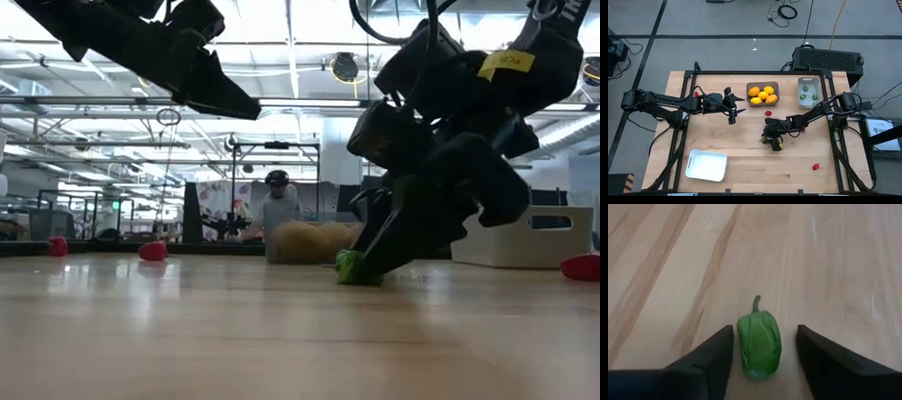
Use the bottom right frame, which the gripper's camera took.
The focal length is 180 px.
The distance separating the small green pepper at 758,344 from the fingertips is 0.018 metres.
